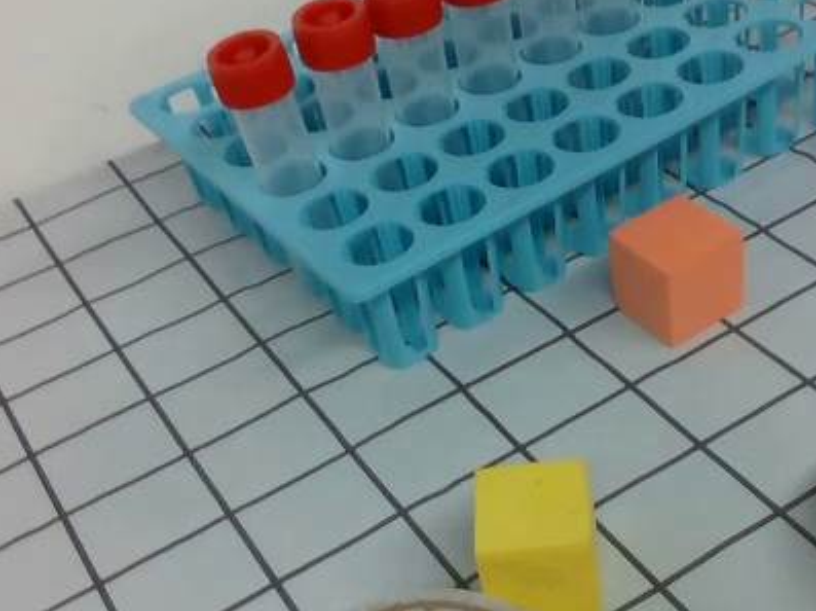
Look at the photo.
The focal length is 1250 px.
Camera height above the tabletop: 29.8 centimetres
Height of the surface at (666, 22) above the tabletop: 5.0 centimetres
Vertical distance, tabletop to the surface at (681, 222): 3.5 centimetres
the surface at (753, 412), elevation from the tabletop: 0.0 centimetres
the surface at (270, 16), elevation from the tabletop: 3.5 centimetres
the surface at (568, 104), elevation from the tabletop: 4.8 centimetres
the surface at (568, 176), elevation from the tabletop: 4.9 centimetres
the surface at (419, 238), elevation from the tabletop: 4.9 centimetres
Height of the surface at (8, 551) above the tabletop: 0.0 centimetres
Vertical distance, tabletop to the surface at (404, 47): 8.4 centimetres
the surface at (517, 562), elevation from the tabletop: 3.0 centimetres
